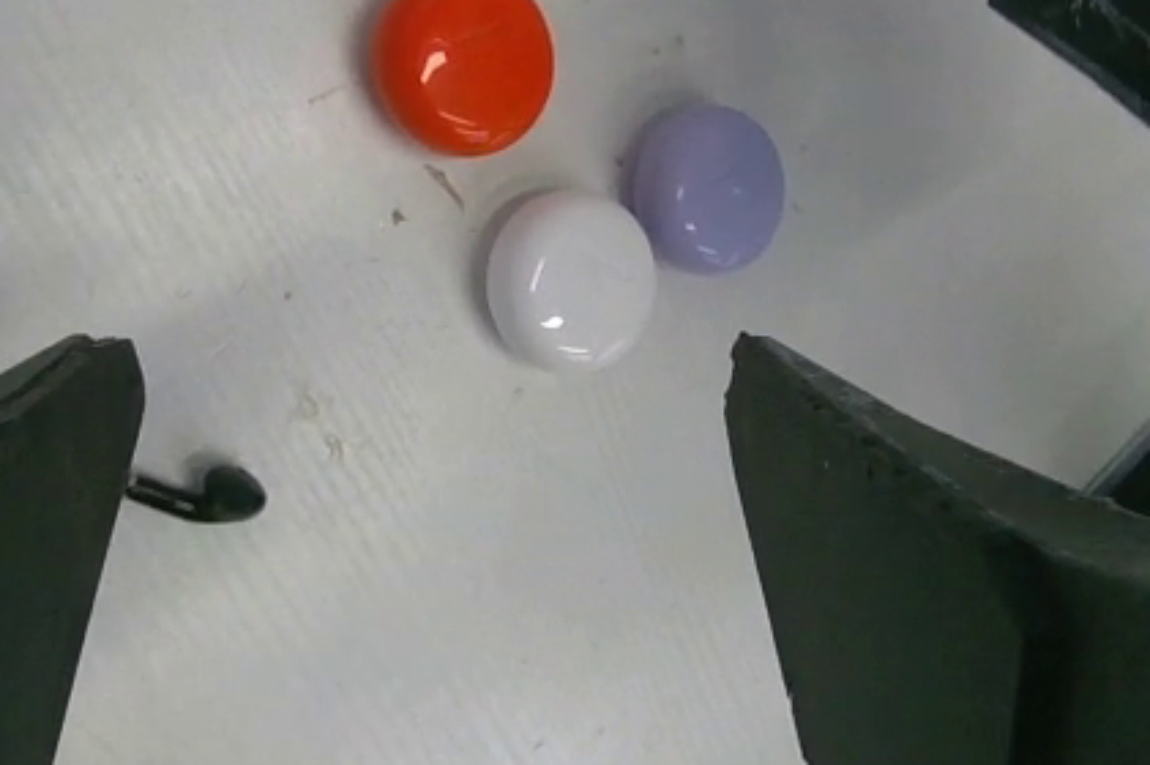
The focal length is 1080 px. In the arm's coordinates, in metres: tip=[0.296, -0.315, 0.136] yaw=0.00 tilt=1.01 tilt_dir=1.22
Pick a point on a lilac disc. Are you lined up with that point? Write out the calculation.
Lilac disc: at (706, 168)
Where the gripper would land if lowered straight down: (192, 319)
Error right in the image ≈ 0.139 m
Error up in the image ≈ 0.041 m
Image right, in the arm's axes = (cos(yaw), sin(yaw)) = (cos(0.00), sin(0.00)) = (1.000, 0.000)
Image up, in the arm's axes = (-sin(yaw), cos(yaw)) = (0.000, 1.000)
Move = error right * image right + error up * image up = 0.139 * (1.000, 0.000) + 0.041 * (0.000, 1.000) = (0.139, 0.041) m
New position = tip + move = (0.296, -0.315) + (0.139, 0.041) = (0.435, -0.274) m
Length of the move = sqrt(0.139^2 + 0.041^2) = 0.145 m
Lined up (within 0.02 m)? 0.145 >= 0.02, so no
